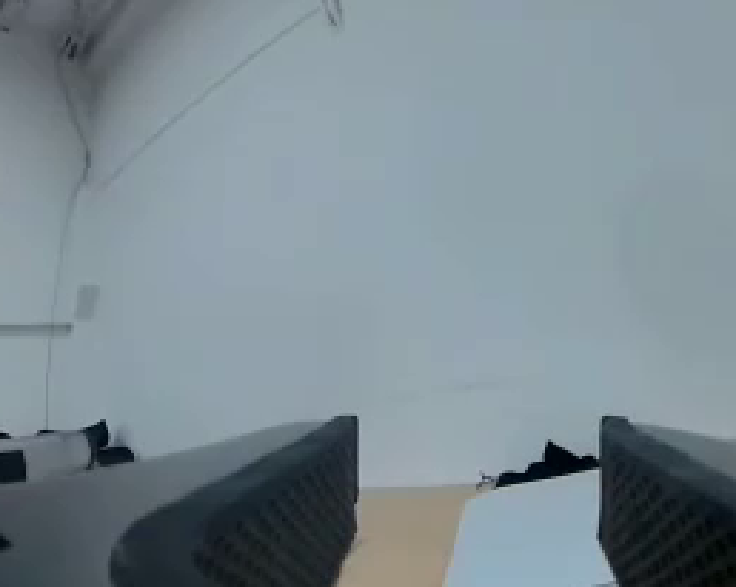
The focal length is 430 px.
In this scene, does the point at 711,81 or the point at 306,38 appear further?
the point at 306,38

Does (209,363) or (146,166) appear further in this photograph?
(146,166)

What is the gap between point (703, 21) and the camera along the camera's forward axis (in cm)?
54.3

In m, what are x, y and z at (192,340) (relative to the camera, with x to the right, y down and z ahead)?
(-0.597, 0.168, 1.500)

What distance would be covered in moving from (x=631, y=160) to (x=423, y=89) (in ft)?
1.67

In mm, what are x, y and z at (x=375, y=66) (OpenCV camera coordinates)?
(-1, -574, 1011)

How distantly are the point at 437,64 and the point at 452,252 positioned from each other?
1.471 feet

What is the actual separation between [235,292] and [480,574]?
1084mm

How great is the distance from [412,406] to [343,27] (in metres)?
1.01

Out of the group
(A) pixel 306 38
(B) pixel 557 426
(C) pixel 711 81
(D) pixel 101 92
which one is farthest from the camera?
(D) pixel 101 92

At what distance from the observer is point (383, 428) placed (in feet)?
3.42

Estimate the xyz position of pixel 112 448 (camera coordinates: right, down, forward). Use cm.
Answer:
(-110.9, 68.6, 181.6)

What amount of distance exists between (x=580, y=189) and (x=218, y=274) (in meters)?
1.11

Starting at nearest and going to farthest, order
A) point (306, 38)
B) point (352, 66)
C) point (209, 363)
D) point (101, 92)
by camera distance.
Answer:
point (352, 66), point (306, 38), point (209, 363), point (101, 92)

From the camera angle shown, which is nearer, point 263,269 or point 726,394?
point 726,394

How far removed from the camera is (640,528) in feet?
0.28

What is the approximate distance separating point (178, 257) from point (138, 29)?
1.23 metres

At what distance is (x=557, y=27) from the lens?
2.371 ft

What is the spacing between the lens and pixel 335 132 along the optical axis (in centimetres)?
109.3

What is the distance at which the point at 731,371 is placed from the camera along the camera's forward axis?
587mm

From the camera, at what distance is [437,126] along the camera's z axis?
911 millimetres

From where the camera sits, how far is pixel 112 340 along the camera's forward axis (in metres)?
1.90

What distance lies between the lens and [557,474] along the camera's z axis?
76.8cm
